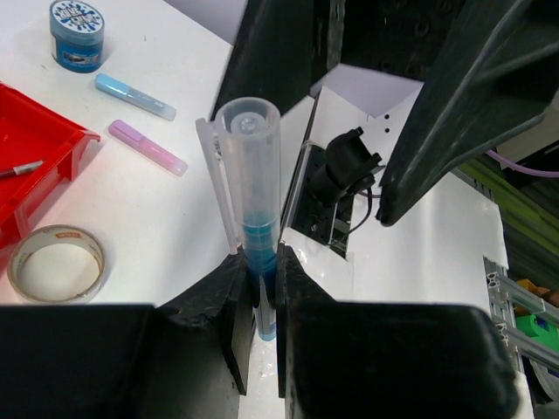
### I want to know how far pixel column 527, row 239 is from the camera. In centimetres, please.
278.9 centimetres.

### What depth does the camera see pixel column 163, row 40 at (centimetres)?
60.8 centimetres.

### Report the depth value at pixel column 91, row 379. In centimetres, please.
3.0 centimetres.

